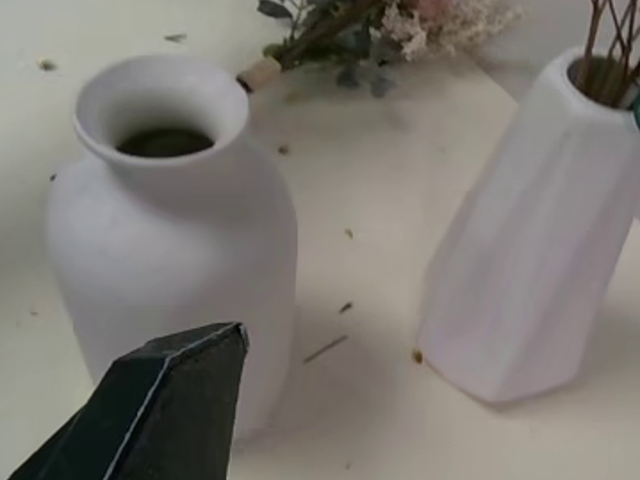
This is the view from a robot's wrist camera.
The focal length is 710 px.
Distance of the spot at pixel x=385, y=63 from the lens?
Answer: The camera is 470 mm from the spot at pixel x=385, y=63.
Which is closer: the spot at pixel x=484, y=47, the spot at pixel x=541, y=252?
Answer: The nearer one is the spot at pixel x=541, y=252.
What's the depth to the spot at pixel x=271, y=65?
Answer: 446 mm, roughly.
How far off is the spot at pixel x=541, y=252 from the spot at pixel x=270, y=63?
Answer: Somewhere around 253 mm.
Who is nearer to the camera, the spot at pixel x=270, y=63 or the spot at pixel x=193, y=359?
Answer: The nearer one is the spot at pixel x=193, y=359.
